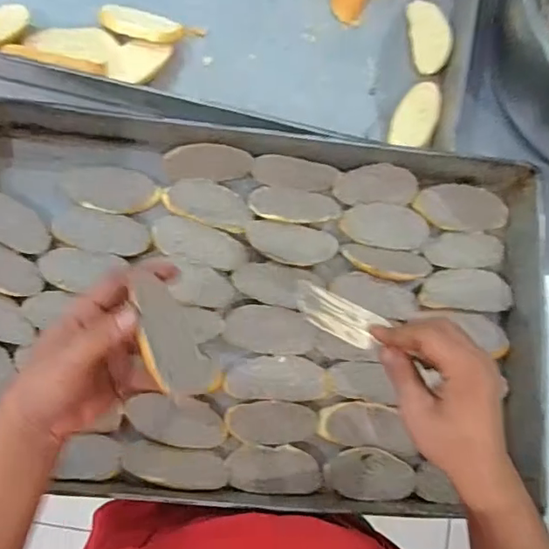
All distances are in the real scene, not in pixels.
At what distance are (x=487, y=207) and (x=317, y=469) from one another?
0.347 meters

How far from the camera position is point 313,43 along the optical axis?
0.654 metres

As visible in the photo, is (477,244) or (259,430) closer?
(259,430)

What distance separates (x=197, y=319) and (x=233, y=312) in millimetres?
38

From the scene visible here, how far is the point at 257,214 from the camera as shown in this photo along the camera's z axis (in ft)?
1.872

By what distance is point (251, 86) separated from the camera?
625 millimetres

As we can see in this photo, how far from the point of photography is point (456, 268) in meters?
0.589

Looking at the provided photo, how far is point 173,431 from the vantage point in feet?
1.652

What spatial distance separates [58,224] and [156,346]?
16.6cm

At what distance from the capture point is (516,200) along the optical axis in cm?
60.7

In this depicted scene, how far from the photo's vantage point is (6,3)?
0.595 m

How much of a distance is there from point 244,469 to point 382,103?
0.438 m

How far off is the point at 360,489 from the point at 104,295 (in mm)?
316

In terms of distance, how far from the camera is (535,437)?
518 mm

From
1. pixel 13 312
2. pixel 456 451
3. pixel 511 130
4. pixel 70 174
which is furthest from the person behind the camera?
pixel 511 130

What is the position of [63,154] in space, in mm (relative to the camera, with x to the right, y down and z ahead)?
(-225, -125, 564)

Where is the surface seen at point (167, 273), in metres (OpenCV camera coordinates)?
(-0.080, 0.000, 0.388)

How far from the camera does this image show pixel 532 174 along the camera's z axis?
593 millimetres

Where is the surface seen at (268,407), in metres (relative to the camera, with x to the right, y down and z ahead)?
(-0.007, 0.136, 0.526)

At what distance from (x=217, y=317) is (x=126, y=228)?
133 mm

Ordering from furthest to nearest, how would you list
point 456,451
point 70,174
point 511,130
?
point 511,130, point 70,174, point 456,451

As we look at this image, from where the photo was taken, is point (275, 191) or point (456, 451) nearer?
point (456, 451)

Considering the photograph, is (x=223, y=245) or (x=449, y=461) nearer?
(x=449, y=461)
